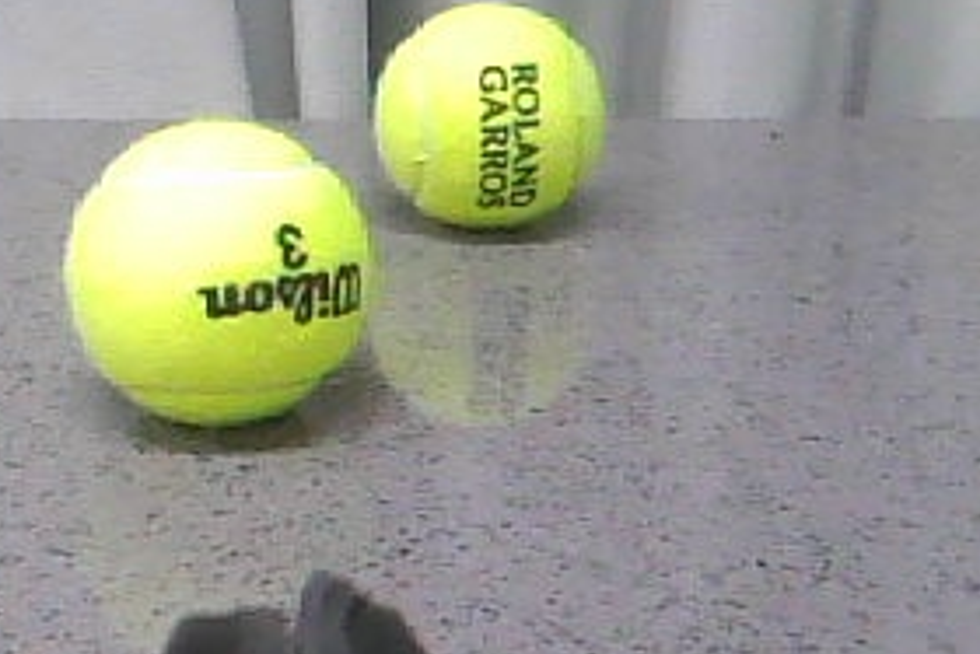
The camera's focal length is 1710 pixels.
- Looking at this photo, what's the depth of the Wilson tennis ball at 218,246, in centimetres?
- Roughly 35.5 centimetres.
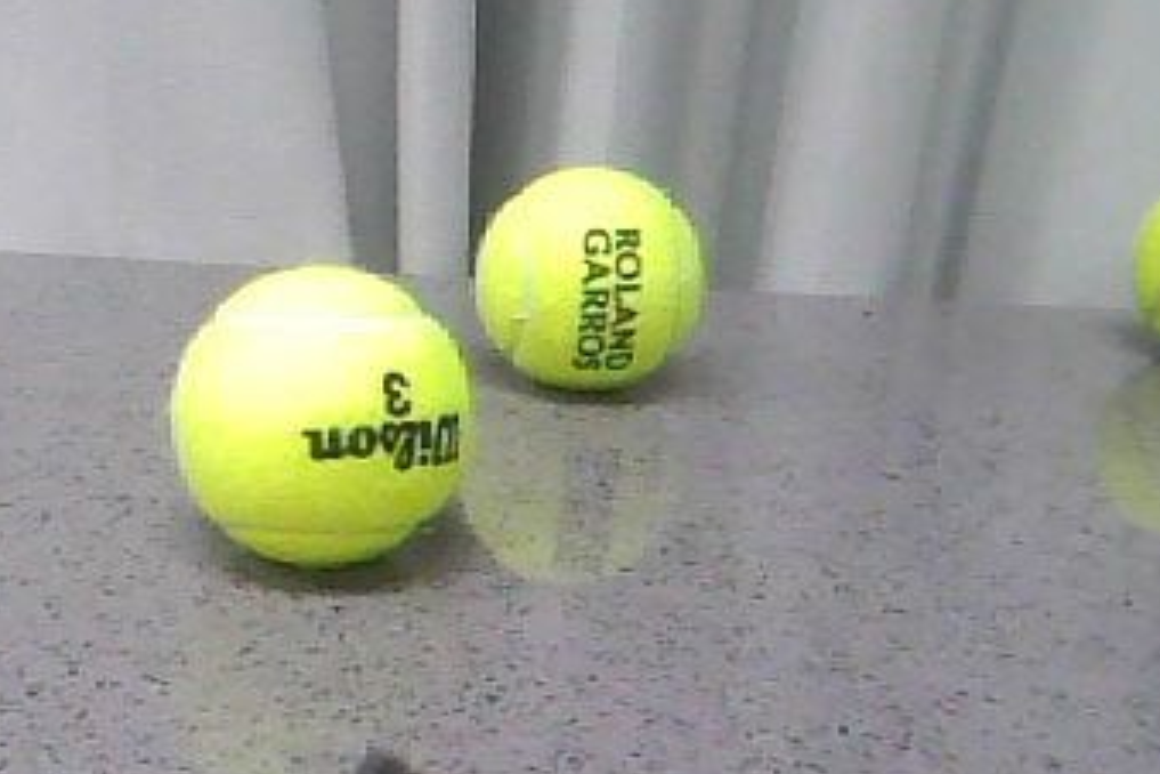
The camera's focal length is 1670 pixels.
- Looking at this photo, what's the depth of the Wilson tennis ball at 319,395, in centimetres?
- Roughly 35.2 centimetres.
